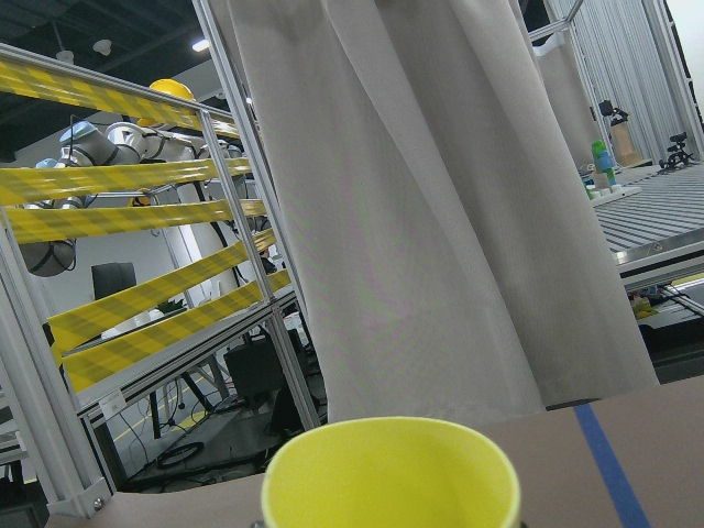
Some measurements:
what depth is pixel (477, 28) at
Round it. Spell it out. Seventy-seven centimetres.
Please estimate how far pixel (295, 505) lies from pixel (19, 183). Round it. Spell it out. One hundred thirty-nine centimetres.
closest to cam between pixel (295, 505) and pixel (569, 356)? Pixel (295, 505).
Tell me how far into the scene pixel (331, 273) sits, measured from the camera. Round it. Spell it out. Ninety-five centimetres.
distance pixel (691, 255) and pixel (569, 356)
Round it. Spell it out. Twenty-five centimetres.
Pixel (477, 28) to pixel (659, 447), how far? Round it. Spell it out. Sixty-eight centimetres.
